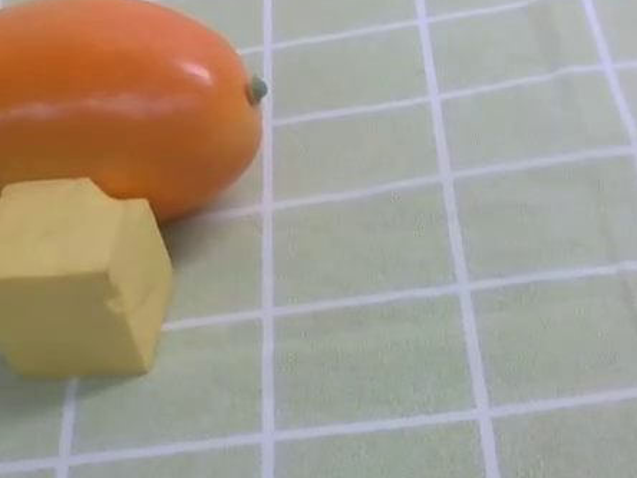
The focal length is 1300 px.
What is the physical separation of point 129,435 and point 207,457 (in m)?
0.02

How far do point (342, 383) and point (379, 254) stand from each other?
0.04 meters

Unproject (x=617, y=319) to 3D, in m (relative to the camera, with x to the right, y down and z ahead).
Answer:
(0.067, 0.018, 0.299)

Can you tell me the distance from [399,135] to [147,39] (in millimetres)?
80

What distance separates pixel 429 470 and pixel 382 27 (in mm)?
171

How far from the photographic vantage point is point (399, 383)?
0.29 metres

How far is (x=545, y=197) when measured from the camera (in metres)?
0.33

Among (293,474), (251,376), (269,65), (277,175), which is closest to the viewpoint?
(293,474)

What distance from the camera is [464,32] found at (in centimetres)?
39.4

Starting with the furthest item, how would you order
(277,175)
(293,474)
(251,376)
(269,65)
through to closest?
(269,65), (277,175), (251,376), (293,474)

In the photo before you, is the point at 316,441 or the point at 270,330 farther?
the point at 270,330

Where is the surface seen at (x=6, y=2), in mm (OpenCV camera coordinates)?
(-109, -83, 456)

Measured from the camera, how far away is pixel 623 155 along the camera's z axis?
34.1cm

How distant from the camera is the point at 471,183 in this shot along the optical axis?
1.126ft

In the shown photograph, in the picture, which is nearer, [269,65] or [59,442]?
[59,442]

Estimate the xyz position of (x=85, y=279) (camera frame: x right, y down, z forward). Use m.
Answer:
(-0.052, 0.009, 0.289)

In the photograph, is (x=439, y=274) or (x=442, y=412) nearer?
(x=442, y=412)

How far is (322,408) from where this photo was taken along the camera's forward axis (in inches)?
11.56

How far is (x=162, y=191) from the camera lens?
323 millimetres

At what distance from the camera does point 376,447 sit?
0.28 m

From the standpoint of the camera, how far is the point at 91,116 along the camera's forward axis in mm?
314

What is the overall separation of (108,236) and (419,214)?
85 millimetres

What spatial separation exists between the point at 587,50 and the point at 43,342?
176 mm
